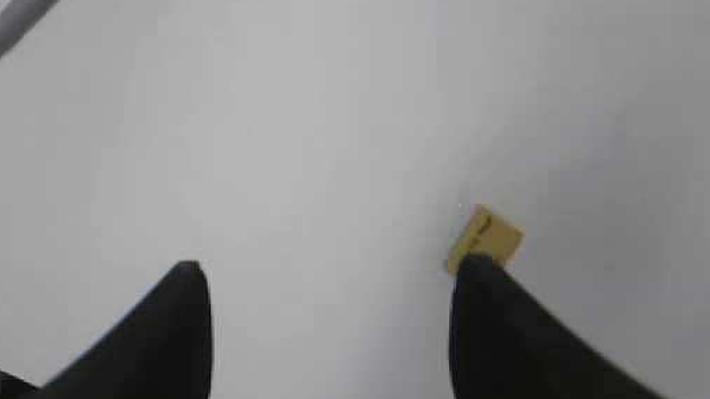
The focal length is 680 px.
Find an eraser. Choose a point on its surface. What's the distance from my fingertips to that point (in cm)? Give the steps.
Where the fingertips would meet: at (332, 308), depth ≈ 12.1 cm
Eraser: at (490, 235), depth ≈ 29.7 cm
Forward = object depth - fingertip depth = 29.7 - 12.1 = 17.6 cm
Right of the fingertips ≈ 6.7 cm
Down from the fingertips ≈ 0.5 cm
Total distance = √(forward² + right² + down²) = √(17.6² + 6.7² + 0.5²) = 18.8 cm
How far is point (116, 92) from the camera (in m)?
0.319
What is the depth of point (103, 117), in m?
0.319
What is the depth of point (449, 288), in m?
0.307
